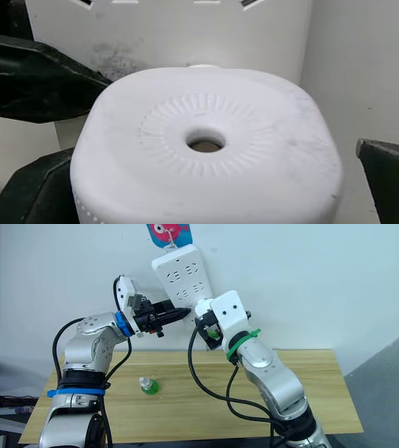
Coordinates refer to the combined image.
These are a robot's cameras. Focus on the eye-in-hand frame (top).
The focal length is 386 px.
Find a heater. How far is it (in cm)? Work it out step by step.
Position in the image: (207, 174)
Opposite edges: (76, 208), (337, 208)
Size in the image = 337 - 76 = 261 px
Actual size ~ 4.8 cm
Depth = focal length * actual size / size in the image = 386 * 4.8 / 261 = 7.1 cm
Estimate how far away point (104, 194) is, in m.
0.069
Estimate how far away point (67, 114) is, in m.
0.124
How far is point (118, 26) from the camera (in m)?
0.119
